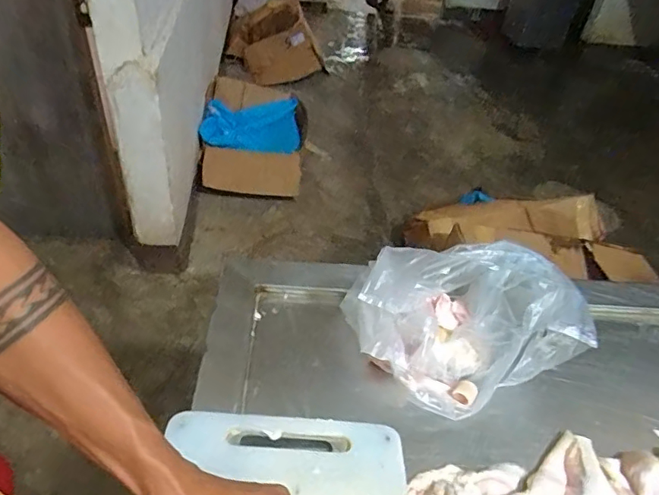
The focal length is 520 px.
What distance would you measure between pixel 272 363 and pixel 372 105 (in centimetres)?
236.3

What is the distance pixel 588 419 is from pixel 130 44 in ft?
4.133

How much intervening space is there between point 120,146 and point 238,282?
3.325 ft

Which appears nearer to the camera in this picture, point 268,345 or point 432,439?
point 432,439

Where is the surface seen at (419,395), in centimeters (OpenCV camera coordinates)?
(9.9, 16.3, 56.9)

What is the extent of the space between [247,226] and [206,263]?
215 millimetres

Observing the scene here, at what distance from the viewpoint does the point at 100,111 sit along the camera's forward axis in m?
1.518

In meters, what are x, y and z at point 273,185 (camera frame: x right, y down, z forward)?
(-0.245, -0.271, 2.273)

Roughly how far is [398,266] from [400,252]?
1.7 cm

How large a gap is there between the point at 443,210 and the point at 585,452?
1.391m

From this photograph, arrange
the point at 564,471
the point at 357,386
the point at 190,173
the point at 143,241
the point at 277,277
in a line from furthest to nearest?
the point at 190,173 > the point at 143,241 > the point at 277,277 > the point at 357,386 > the point at 564,471

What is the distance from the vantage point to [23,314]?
333mm

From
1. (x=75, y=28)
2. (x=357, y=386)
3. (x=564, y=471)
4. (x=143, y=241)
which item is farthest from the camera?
(x=143, y=241)

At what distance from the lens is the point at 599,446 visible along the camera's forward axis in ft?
1.862

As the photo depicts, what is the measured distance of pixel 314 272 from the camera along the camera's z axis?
28.10 inches

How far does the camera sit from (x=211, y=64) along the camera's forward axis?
2.722 m

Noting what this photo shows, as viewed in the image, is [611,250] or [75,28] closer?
[75,28]

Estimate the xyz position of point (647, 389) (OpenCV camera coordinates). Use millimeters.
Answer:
(386, 171, 628)

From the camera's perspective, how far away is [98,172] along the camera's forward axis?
66.68 inches

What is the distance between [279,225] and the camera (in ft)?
6.748

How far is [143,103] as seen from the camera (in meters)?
1.425

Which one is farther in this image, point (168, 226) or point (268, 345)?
point (168, 226)

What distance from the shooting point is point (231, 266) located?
2.336 feet
